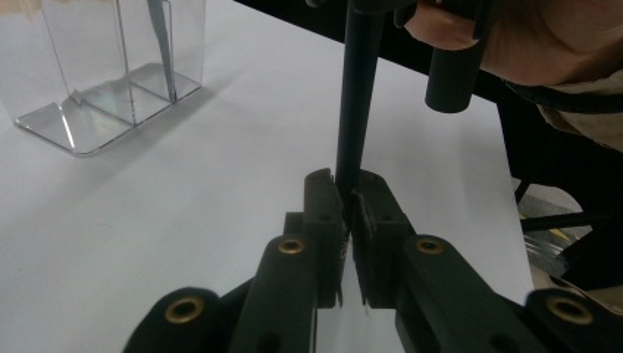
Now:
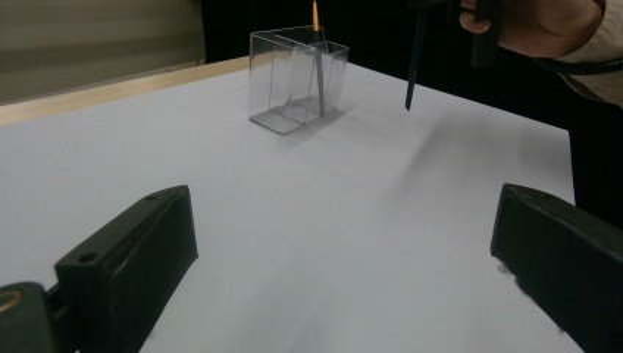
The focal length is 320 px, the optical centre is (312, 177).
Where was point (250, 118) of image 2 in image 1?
[16, 121]
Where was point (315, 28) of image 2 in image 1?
out of view
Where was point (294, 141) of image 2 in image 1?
[108, 168]
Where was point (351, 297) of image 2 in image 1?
out of view
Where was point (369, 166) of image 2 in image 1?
[245, 208]
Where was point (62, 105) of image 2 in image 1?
out of view
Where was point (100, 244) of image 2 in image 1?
on the gripper
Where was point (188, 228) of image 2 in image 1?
on the gripper
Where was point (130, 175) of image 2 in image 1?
out of view
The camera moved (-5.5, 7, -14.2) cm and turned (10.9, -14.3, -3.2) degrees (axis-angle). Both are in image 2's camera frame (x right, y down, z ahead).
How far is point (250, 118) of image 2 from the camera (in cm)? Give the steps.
In image 1: (16, 121)
Lens distortion: small
With the camera's turn undone = (16, 121) rotated by (-10.9, 14.3, 3.2) degrees = (143, 175)
Shift in x = 143 - 250 = -107 px
Pixels from centre = 143 - 312 = -169 px
Depth = (focal length × move right - pixels from centre × move ahead) / shift = (320 × (-5.5) - (-169) × (-14.2)) / (-107) = (-1760 - 2399.8) / (-107) = -4159.8 / (-107) = 38.9 cm
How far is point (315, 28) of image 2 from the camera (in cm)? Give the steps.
In image 1: out of view, so can't triangulate
Depth by eye ≈ 41.7 cm
